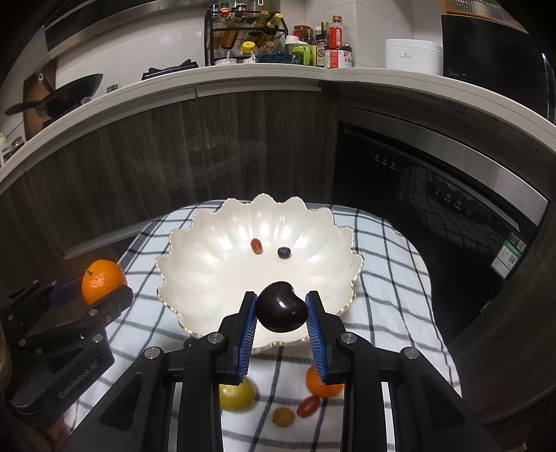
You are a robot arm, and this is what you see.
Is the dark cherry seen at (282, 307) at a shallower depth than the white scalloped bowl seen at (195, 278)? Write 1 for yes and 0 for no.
1
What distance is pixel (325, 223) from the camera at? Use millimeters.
about 347 mm
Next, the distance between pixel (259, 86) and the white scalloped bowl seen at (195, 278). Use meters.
about 0.489 m
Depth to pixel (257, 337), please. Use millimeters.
about 239 mm
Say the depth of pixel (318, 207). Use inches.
about 18.9 in
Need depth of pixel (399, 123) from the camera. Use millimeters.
about 372 mm
